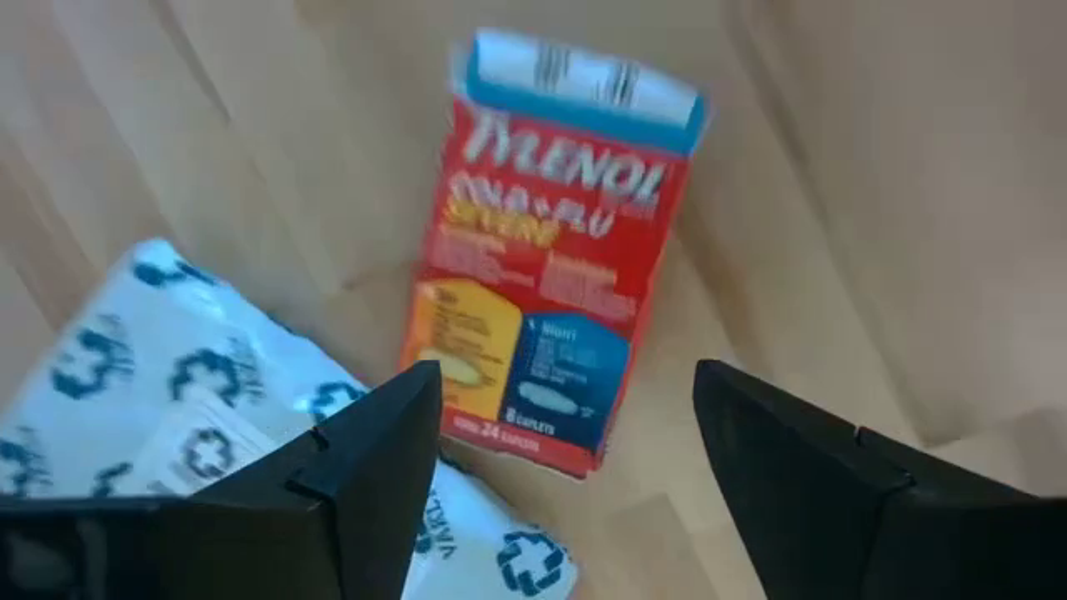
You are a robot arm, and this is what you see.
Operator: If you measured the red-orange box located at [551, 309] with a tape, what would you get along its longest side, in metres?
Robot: About 0.137 metres
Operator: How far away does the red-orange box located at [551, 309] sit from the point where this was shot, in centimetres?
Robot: About 18.2 centimetres
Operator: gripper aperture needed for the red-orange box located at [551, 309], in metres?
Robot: About 0.076 metres
